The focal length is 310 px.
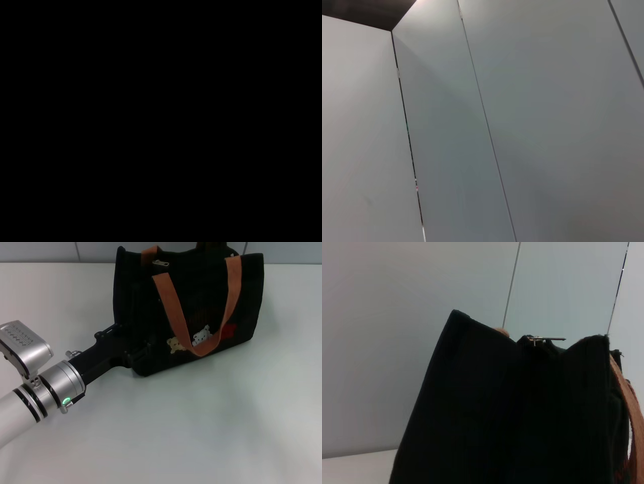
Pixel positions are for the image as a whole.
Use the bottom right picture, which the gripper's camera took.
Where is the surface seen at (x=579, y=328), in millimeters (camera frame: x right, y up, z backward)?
(261, 95, -806)

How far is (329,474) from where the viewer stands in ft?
1.36

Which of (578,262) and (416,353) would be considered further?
(578,262)

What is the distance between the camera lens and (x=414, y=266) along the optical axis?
454 millimetres

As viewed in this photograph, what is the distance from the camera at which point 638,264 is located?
2.670ft

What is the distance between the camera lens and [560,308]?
744mm

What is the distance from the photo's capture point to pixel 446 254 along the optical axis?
1.582ft

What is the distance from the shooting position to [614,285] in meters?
0.83

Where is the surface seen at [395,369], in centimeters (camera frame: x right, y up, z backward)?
(-13.3, -0.7, -48.4)

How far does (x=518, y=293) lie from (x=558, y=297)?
15.4 centimetres

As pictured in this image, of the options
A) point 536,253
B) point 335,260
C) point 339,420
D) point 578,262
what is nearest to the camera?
point 335,260

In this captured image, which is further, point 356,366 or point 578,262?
point 578,262

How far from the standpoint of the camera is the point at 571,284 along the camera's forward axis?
0.75 m

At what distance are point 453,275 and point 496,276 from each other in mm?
96

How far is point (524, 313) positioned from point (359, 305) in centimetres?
34.5

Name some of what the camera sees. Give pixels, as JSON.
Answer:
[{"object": "small metal slider", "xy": [540, 338]}]

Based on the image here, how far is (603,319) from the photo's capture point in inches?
33.04

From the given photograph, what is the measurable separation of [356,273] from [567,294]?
508 millimetres
